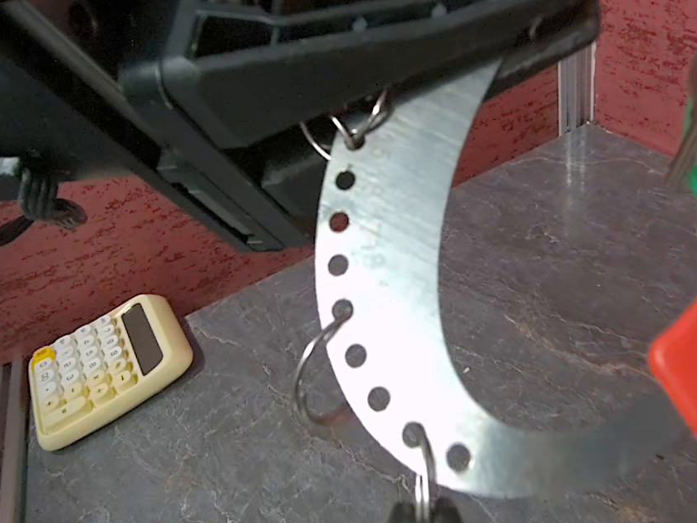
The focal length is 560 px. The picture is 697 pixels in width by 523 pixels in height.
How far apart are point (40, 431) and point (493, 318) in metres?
0.391

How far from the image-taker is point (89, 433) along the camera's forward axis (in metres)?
0.509

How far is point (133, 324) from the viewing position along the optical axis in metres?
0.573

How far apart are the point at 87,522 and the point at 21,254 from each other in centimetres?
25.3

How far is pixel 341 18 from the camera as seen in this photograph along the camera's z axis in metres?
0.099

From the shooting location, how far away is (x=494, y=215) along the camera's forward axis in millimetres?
619

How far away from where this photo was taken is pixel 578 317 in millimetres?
477

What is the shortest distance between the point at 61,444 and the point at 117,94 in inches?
18.44

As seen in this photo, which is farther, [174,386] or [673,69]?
[673,69]

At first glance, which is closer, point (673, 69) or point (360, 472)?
point (360, 472)

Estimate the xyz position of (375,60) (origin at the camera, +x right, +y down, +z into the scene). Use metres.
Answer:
(0.005, -0.034, 0.099)

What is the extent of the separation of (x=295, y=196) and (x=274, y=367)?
1.345ft

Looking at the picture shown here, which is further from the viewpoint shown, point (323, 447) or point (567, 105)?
point (567, 105)

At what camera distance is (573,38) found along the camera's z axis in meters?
0.106

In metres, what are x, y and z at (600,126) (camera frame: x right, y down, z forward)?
(0.342, -0.171, 0.711)

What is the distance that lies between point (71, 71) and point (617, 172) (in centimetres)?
64.6

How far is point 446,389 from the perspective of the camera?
4.03 inches

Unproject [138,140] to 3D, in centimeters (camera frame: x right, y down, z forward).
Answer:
(-4.2, -2.4, 11.9)

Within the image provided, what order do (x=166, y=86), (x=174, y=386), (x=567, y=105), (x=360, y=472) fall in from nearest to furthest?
(x=166, y=86)
(x=360, y=472)
(x=174, y=386)
(x=567, y=105)

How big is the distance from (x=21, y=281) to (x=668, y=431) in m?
0.613

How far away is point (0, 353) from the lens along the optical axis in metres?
0.611

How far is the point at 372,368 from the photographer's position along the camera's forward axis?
106 millimetres

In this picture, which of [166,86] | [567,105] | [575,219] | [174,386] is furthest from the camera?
[567,105]
